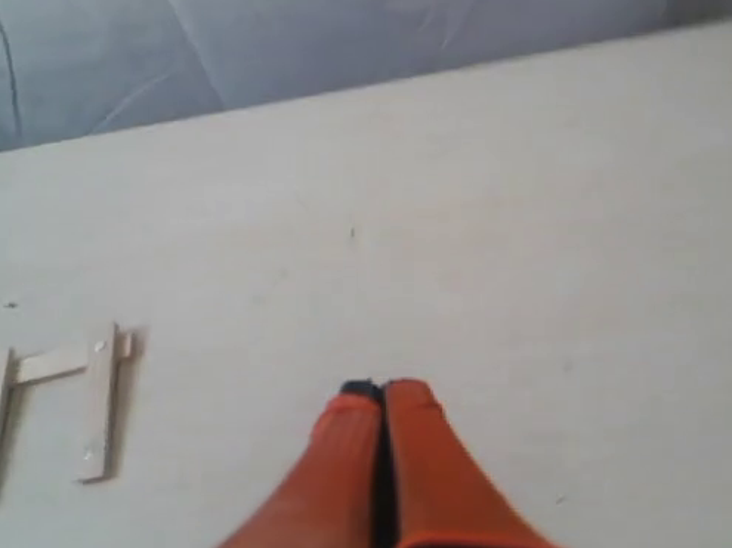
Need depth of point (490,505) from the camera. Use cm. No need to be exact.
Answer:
Roughly 8 cm
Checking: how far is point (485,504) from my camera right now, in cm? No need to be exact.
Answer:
Roughly 8 cm
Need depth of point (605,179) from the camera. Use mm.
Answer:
Roughly 508 mm
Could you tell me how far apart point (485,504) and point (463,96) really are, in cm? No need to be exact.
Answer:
Roughly 55 cm
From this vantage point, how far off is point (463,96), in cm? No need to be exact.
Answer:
Roughly 60 cm
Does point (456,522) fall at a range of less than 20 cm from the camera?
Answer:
Yes
